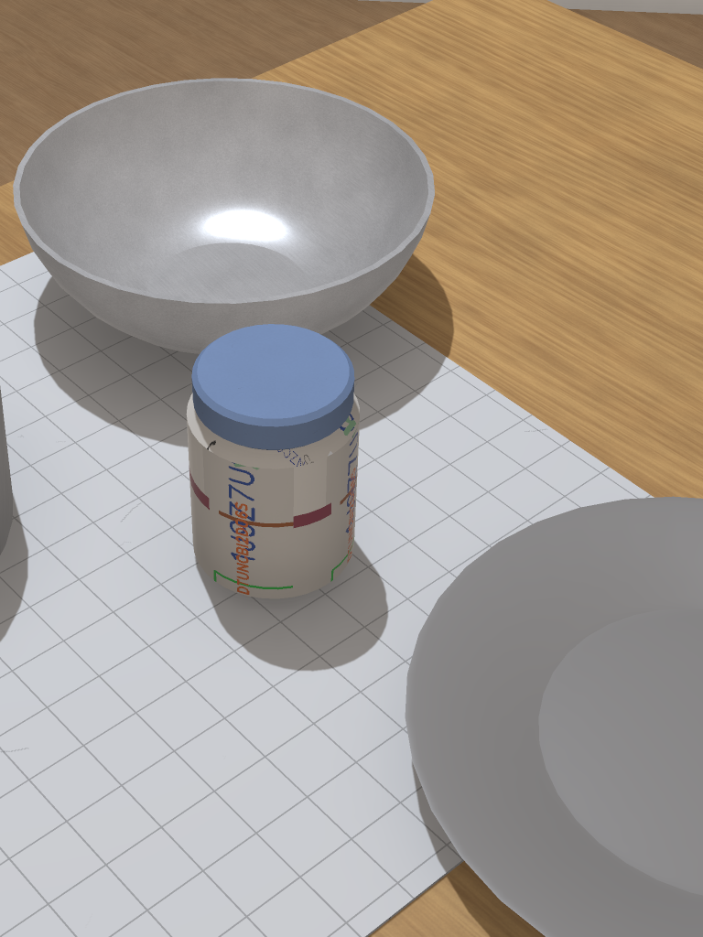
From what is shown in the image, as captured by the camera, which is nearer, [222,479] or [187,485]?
[222,479]

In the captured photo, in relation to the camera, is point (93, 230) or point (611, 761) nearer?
point (611, 761)

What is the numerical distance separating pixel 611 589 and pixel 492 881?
0.154m

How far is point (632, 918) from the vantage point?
51.7cm

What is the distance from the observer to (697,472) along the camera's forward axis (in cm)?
70.1

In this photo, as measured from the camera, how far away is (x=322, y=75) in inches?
37.77

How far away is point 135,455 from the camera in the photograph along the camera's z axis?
0.696 meters

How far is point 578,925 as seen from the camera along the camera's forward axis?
1.673ft

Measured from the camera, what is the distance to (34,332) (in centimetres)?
75.9

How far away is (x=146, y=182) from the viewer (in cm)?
81.4

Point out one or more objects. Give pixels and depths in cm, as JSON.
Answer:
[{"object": "jar", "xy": [273, 460], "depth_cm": 58.0}]

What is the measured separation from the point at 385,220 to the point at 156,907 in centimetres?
38.0

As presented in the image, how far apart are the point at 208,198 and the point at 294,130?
0.057 metres

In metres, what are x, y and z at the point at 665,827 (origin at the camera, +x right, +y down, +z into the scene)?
(0.109, 0.125, 0.553)

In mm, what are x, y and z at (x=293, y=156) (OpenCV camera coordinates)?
(-30, -162, 821)

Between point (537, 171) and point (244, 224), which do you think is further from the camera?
point (537, 171)

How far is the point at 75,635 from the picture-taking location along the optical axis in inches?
24.27

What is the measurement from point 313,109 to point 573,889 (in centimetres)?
44.2
